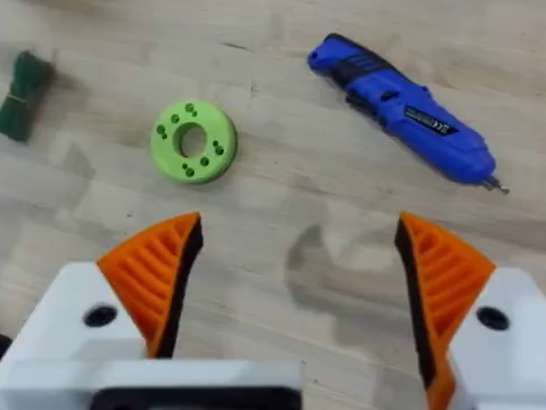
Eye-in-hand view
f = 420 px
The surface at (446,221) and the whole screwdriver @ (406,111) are 11.3 cm apart.
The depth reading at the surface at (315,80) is 42.5 cm.
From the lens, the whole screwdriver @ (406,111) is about 36.7 cm away.
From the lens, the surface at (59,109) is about 48.1 cm away.
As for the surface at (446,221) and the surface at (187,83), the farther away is the surface at (187,83).
